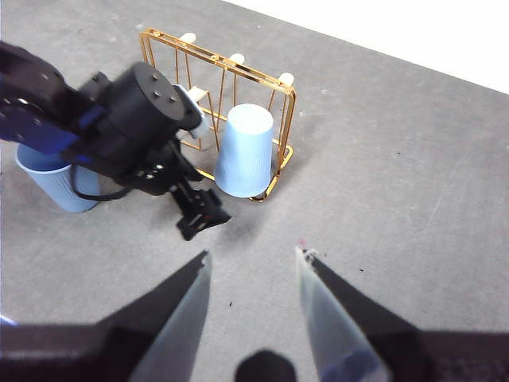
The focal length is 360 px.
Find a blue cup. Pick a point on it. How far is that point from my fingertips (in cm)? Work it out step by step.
Where the fingertips would meet: pixel (260, 259), depth ~ 13.4 cm
Blue cup: pixel (242, 165), depth ~ 45.4 cm
Ahead = object depth - fingertip depth = 45.4 - 13.4 = 32.0 cm
Right of the fingertips ~ -2.2 cm
Down from the fingertips ~ -5.7 cm
Total distance = sqrt(ahead**2 + right**2 + down**2) = sqrt(32.0**2 + (-2.2)**2 + (-5.7)**2) = 32.6 cm
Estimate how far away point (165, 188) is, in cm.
36.2
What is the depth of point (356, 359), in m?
0.081
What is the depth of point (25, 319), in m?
0.417
